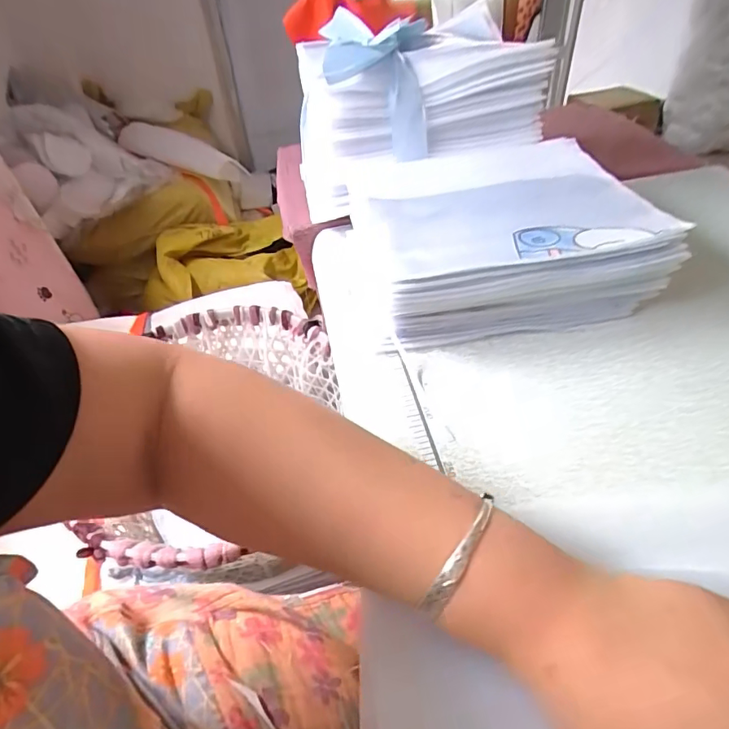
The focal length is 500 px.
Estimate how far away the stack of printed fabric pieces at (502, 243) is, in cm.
45.1
